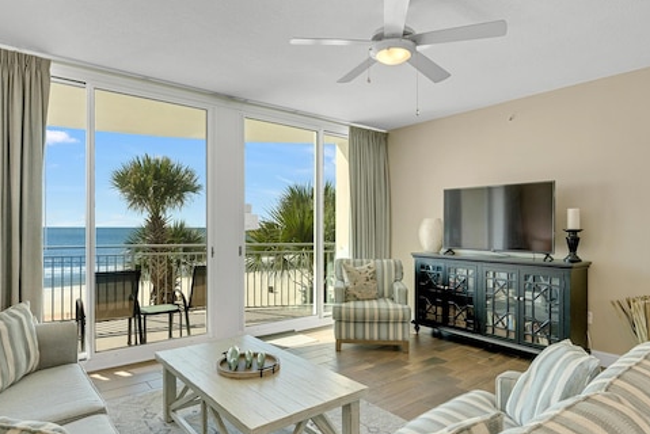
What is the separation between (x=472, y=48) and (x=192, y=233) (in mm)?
3097

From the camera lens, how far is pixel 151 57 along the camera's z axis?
10.6 feet

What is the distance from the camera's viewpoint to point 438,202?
5.06m

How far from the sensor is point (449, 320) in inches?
173

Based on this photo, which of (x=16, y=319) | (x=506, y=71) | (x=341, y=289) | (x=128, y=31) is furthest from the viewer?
(x=341, y=289)

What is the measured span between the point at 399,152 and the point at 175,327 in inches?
140

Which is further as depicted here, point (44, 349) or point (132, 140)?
point (132, 140)

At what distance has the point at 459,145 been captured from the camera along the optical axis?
15.9 feet

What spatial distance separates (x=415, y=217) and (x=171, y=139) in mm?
3111

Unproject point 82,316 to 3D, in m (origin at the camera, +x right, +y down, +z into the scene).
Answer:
(-2.09, 0.86, 3.41)

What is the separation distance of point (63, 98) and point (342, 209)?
3417 mm

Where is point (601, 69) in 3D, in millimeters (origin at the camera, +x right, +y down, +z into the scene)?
(2321, -1230, 3553)

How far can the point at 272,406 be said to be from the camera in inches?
71.3

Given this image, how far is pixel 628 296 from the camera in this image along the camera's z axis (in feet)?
11.7

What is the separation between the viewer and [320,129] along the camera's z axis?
5.10m

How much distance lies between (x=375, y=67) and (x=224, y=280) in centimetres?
250

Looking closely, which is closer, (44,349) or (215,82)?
(44,349)

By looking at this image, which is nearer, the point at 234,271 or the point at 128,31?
the point at 128,31

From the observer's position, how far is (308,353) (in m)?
3.94

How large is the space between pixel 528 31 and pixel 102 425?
11.0 feet

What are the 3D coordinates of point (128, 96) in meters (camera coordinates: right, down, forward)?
(-1.84, -1.11, 3.81)

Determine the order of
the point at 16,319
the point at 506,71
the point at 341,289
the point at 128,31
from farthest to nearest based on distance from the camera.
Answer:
the point at 341,289 → the point at 506,71 → the point at 128,31 → the point at 16,319

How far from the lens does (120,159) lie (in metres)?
3.94
